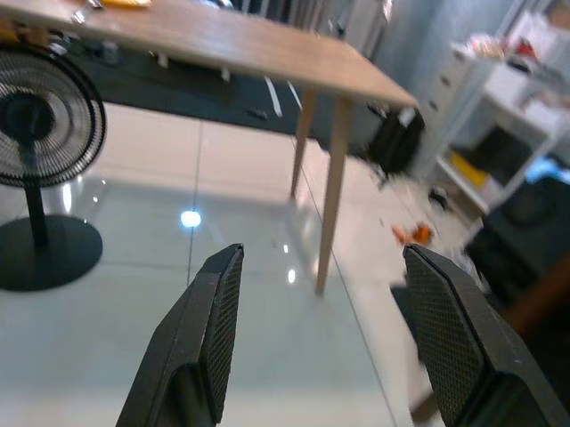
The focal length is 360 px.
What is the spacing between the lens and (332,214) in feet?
3.434

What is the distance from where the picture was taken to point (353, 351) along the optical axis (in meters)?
1.059

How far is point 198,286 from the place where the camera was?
0.285 feet

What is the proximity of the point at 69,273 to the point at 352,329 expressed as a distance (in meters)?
0.844

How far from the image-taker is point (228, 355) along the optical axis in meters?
0.087

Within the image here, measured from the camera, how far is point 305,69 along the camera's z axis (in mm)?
829

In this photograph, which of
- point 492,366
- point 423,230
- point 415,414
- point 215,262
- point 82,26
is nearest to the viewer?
point 492,366

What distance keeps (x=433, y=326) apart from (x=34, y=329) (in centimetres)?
104.8

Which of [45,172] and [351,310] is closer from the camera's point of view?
[45,172]

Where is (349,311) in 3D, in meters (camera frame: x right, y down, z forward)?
(0.212, 0.342, 1.182)

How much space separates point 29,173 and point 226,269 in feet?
3.072

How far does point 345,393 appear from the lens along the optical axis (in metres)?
0.944

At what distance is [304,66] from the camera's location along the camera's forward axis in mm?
848

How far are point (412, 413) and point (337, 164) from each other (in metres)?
0.682

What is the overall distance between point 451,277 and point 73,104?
981mm

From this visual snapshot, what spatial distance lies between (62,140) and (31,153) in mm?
70

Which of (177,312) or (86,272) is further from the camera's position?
(86,272)

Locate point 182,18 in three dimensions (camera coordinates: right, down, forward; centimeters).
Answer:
(-25.8, -47.6, 91.0)

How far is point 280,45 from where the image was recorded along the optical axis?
0.954 metres

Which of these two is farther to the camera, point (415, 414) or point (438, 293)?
point (415, 414)

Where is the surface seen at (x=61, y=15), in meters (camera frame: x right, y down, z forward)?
(-0.403, -0.347, 0.657)

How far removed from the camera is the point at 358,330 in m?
1.130

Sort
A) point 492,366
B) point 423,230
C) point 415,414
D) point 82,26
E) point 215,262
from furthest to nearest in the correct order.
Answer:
point 423,230
point 415,414
point 82,26
point 215,262
point 492,366
